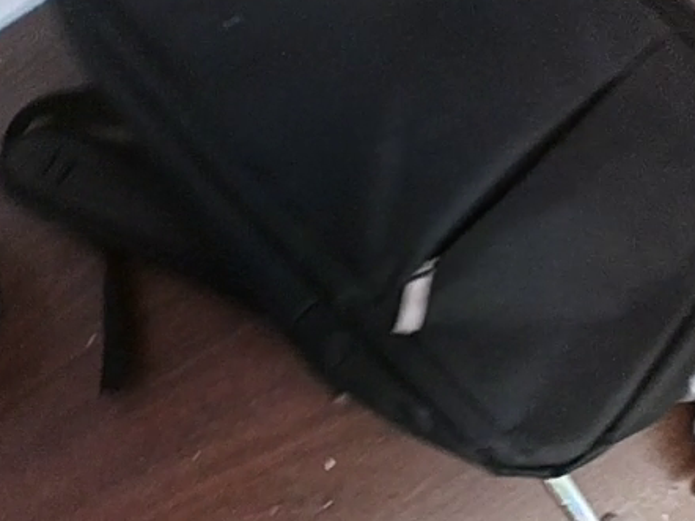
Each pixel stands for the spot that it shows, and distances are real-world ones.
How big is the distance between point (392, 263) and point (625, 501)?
186 mm

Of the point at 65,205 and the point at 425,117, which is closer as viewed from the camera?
the point at 425,117

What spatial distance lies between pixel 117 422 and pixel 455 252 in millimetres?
202

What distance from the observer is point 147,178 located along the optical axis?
28.6 cm

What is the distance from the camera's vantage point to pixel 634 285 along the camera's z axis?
0.706 ft

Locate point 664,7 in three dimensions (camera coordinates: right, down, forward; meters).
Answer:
(0.194, -0.165, 0.267)

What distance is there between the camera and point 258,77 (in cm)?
25.5

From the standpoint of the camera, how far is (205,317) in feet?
0.925

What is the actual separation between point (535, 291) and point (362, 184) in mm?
92

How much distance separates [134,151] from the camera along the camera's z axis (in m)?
0.293

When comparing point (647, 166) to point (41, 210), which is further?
point (41, 210)

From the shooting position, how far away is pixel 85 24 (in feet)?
0.811

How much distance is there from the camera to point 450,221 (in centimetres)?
23.2

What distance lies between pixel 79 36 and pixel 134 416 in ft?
0.677

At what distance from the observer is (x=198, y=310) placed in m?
0.283

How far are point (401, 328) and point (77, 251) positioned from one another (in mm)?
204

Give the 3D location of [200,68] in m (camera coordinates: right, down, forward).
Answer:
(-0.076, -0.097, 0.252)

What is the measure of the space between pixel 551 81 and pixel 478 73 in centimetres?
3.8

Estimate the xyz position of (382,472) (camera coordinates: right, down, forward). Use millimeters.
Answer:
(17, 108, 256)

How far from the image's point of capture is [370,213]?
0.790 feet

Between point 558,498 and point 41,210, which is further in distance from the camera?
point 41,210

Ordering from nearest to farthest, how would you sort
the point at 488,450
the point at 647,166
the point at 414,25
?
the point at 488,450 → the point at 647,166 → the point at 414,25

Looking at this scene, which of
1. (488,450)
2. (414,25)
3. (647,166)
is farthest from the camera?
(414,25)
